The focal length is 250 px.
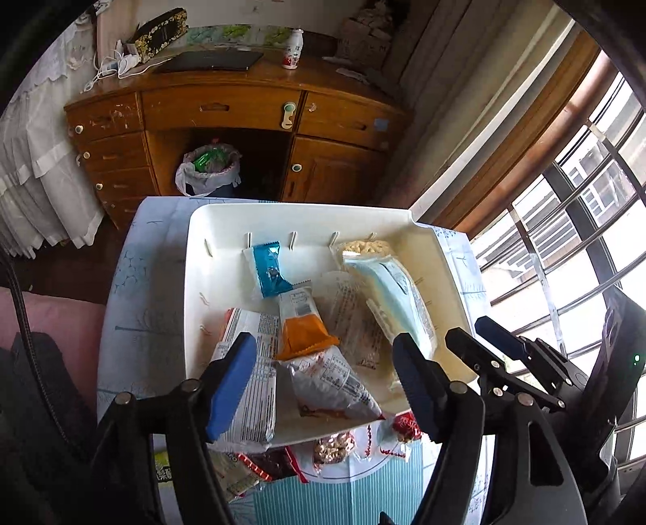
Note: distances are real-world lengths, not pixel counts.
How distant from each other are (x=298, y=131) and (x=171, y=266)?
583mm

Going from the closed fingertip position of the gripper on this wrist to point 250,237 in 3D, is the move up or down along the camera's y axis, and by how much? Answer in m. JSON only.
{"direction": "up", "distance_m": 0.082}

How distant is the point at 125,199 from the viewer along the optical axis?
30.54 inches

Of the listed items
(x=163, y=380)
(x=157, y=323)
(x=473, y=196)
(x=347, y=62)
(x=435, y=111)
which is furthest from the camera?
(x=347, y=62)

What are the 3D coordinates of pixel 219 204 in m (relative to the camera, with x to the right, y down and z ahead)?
(-0.112, -0.077, 0.251)

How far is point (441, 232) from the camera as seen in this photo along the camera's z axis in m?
0.471

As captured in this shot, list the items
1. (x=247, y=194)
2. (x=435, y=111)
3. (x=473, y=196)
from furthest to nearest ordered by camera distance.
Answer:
(x=247, y=194), (x=473, y=196), (x=435, y=111)

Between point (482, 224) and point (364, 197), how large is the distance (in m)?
0.473

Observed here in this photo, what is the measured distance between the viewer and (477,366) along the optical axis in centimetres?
13.5

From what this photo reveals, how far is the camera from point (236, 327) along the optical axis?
232 mm

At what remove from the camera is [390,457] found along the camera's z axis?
0.830ft

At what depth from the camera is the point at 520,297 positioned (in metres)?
0.544

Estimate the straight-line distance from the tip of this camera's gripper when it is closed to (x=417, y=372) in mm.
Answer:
58

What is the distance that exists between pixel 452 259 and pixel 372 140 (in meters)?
0.496

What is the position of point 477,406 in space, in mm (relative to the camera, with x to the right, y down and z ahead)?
(52, 44, 63)

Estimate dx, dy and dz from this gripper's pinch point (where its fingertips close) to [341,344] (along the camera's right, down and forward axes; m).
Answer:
(0.021, 0.041, 0.130)

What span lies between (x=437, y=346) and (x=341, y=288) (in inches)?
6.61

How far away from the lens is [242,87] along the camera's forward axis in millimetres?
508

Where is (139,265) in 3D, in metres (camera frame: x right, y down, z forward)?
(-0.254, -0.011, 0.279)

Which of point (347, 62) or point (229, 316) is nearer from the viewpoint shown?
point (229, 316)

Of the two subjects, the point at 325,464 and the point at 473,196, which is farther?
the point at 473,196

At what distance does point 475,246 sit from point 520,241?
0.254 m

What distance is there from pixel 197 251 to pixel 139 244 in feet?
0.439

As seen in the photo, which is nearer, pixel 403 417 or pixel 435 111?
pixel 403 417

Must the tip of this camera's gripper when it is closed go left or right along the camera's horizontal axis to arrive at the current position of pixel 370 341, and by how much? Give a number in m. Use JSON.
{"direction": "right", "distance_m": 0.056}

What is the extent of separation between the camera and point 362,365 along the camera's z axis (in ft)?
0.882

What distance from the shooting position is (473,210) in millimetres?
629
